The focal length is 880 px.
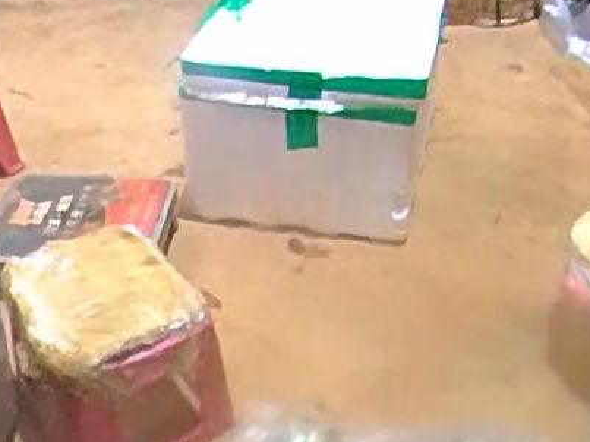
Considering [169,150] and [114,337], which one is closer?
[114,337]

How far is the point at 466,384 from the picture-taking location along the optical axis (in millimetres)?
1390

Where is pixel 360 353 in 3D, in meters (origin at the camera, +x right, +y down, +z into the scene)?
(0.106, 0.214, 1.428)

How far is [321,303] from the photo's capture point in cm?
160.9

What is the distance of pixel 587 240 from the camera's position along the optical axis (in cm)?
132.0

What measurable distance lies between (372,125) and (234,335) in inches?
16.61

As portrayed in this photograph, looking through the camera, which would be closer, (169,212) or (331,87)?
(331,87)

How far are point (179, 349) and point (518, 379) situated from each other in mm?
561

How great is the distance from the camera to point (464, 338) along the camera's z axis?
4.845ft

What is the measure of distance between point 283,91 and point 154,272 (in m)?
0.440

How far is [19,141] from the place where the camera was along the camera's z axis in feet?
6.777

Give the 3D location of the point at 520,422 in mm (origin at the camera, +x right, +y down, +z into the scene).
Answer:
(332, 297, 1316)

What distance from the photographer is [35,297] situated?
3.928 feet

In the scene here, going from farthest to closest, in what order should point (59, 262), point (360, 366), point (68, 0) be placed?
point (68, 0) → point (360, 366) → point (59, 262)

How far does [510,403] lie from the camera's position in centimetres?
135.1

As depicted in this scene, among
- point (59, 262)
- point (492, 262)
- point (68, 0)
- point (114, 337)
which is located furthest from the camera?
point (68, 0)

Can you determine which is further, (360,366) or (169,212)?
(169,212)

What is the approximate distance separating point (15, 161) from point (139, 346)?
1.002 meters

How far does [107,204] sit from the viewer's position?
1.563 meters

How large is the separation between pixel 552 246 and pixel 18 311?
92.4cm

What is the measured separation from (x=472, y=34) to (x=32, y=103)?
1108 mm

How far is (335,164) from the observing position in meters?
1.547

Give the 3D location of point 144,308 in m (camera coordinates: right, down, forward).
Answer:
(-0.194, 0.112, 1.128)
